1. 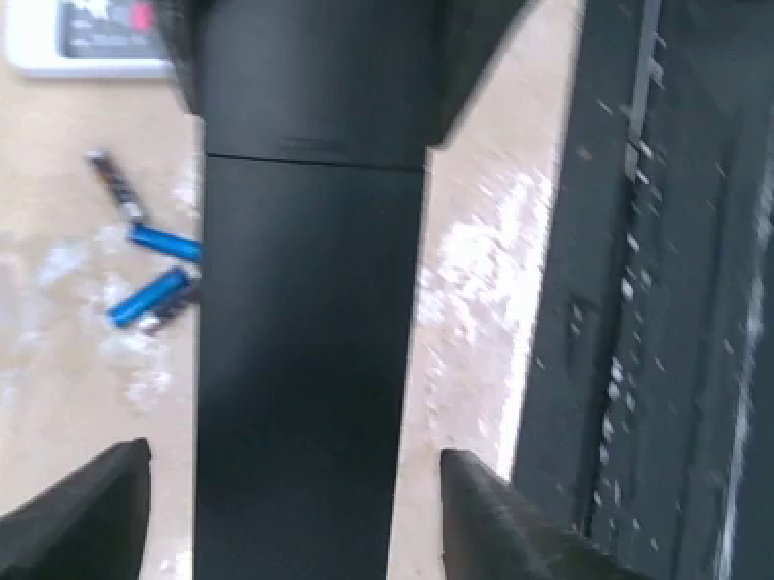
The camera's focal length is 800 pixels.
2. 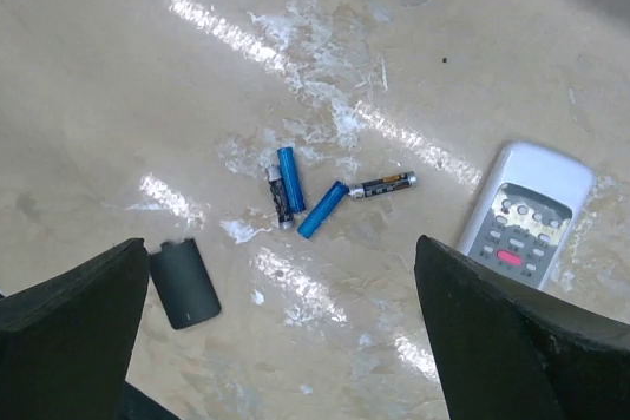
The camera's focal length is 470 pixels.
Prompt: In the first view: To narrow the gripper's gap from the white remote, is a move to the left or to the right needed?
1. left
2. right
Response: 1. left

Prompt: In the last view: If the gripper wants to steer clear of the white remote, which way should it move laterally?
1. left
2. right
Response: 1. left

